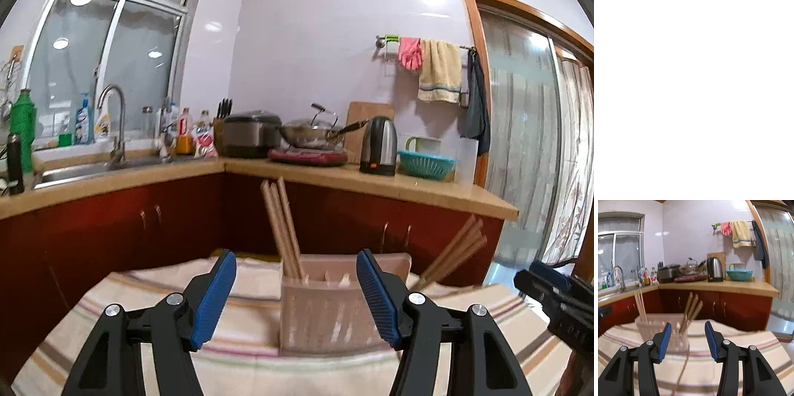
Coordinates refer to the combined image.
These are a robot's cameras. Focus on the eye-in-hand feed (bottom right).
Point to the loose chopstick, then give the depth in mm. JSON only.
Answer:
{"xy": [681, 373], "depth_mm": 216}

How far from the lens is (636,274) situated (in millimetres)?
1234

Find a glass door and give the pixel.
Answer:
[785, 275]

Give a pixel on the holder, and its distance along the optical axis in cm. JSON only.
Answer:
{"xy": [653, 327], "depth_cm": 26.2}

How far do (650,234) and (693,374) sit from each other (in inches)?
80.22

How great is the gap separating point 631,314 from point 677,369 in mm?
777

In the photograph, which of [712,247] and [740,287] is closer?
[740,287]

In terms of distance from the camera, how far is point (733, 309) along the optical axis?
1.972 ft

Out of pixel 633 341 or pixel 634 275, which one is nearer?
pixel 633 341

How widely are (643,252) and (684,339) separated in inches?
64.77

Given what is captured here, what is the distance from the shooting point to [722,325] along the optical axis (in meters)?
0.533

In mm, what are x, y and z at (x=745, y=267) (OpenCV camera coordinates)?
(514, -321, 828)

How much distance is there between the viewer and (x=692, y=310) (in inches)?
8.66

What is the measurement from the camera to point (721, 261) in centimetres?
106.1

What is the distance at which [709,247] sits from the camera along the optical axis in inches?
44.61

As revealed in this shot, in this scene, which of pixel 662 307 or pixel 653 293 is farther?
pixel 662 307

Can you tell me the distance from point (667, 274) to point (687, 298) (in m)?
0.505

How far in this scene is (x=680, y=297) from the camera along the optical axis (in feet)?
2.811

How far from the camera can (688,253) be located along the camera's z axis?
1343mm

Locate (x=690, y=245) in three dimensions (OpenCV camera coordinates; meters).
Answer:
(-0.074, -0.830, 1.282)
